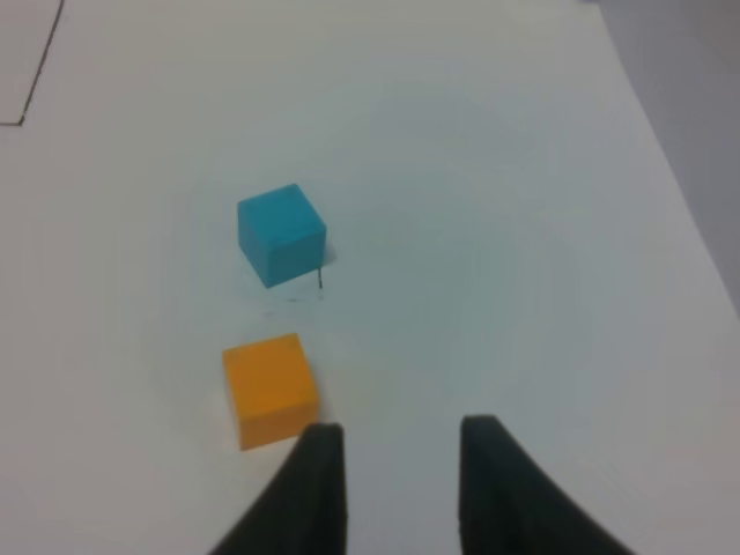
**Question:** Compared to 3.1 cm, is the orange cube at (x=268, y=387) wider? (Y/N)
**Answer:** Y.

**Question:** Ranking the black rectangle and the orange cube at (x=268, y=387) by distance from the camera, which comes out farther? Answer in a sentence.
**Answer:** In terms of distance to the camera, between the black rectangle and the orange cube at (x=268, y=387) the larger belongs to the black rectangle.

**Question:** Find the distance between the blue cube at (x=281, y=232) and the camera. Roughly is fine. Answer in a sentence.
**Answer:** The z-distance from the camera to the blue cube at (x=281, y=232) is 41 cm.

